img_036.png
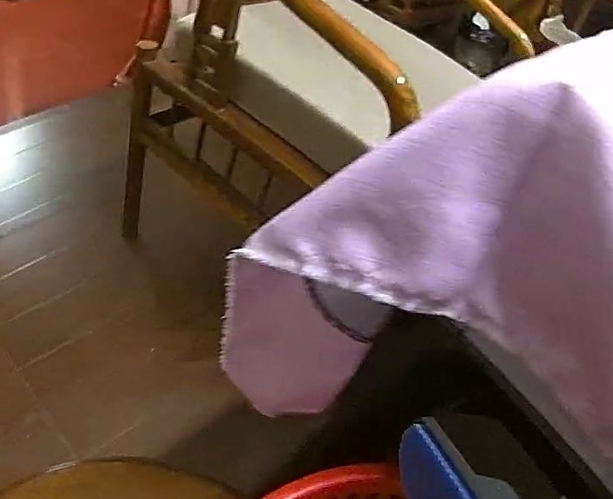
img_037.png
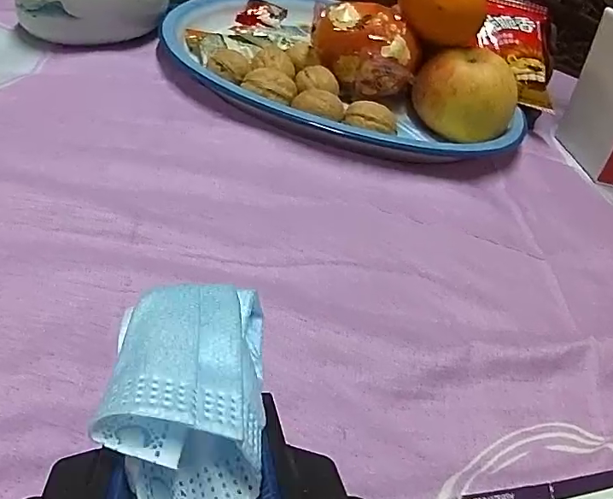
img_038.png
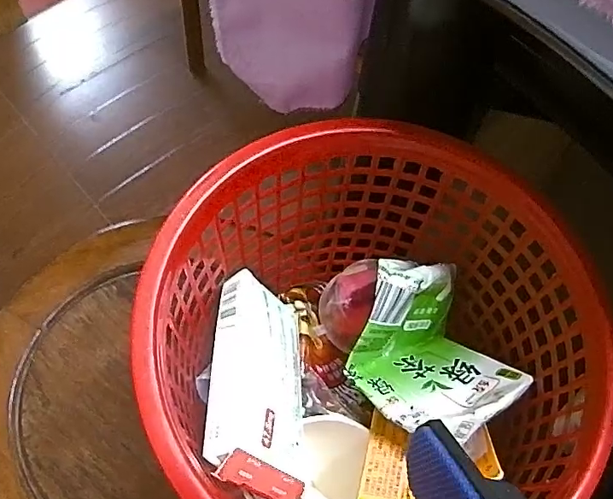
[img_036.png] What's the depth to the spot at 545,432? 8.4 inches, roughly.
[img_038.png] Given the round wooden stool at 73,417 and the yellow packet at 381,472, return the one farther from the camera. The round wooden stool, it's more distant.
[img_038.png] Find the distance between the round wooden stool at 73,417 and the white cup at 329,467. Roughly 7.8 inches.
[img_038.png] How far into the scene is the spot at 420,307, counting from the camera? About 10.7 inches.
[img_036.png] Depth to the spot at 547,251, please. Around 6.9 inches.
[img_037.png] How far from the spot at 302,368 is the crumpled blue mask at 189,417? That's roughly 4.7 inches.
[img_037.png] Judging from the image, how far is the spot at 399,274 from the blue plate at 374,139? They're about 3.7 inches apart.
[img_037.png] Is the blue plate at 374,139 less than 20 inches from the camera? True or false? true
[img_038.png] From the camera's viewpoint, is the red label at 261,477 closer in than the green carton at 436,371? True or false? true
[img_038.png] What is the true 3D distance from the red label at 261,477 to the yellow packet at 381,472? Somewhere around 2.9 inches.
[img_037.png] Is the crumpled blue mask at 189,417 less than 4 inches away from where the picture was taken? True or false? true
